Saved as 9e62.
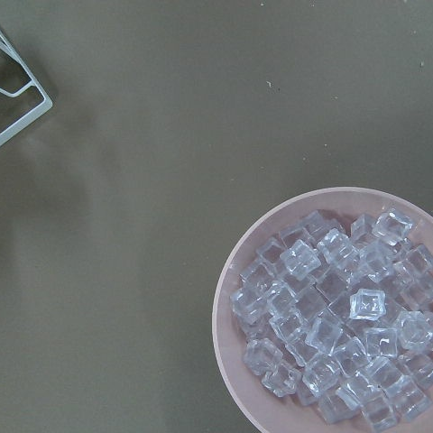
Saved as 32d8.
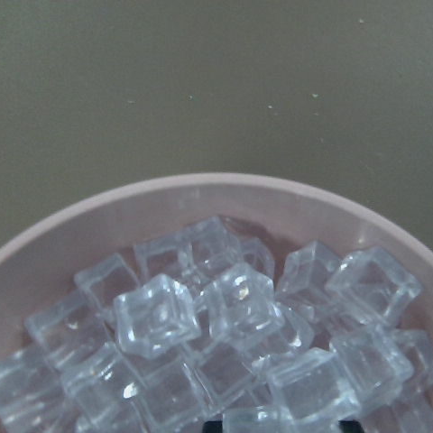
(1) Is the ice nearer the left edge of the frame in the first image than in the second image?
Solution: no
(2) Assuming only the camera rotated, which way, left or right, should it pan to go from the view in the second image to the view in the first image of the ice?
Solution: left
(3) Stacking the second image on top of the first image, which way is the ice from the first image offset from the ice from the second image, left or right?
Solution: right
